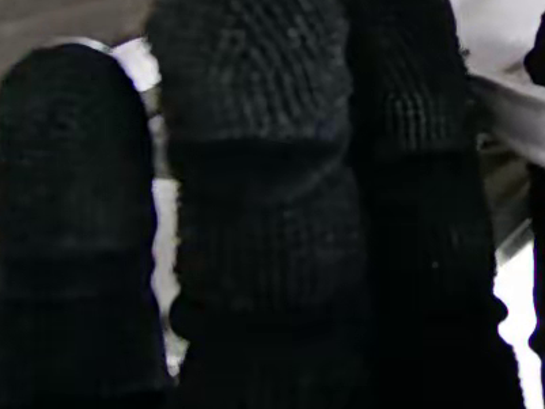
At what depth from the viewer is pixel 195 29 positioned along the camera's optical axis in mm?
65

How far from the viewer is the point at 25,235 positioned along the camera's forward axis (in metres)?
0.088

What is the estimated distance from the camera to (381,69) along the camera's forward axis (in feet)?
0.275

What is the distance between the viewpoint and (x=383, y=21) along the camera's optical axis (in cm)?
8.5

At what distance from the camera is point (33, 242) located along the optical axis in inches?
3.48

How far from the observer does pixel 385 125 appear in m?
0.084

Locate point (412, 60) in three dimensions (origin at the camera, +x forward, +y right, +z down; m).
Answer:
(0.084, 0.016, -0.017)

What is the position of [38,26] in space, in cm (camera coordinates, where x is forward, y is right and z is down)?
(12.0, -3.6, -2.8)

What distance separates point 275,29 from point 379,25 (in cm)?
2.4

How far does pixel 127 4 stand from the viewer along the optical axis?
0.422 ft

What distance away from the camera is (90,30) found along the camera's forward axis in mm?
129

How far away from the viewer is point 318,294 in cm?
7.3

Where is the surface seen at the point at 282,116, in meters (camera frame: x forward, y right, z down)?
(0.066, 0.001, -0.008)
